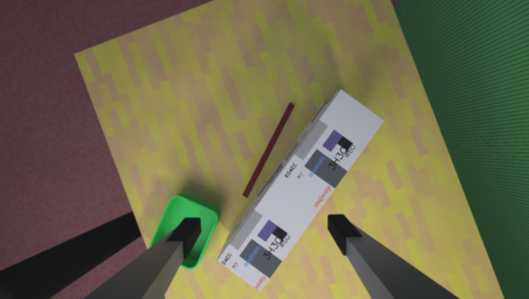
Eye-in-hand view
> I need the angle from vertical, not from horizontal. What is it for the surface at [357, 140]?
Roughly 90°.
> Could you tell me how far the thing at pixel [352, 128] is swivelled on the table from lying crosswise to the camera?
Roughly 54°.
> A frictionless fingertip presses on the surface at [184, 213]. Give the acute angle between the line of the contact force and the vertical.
Roughly 0°.
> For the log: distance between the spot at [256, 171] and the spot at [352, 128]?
Roughly 17 cm.
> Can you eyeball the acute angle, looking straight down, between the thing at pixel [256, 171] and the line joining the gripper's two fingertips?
Roughly 62°.
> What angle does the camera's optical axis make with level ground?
Roughly 89°.
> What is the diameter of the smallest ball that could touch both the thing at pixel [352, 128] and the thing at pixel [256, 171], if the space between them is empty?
Roughly 1 cm.
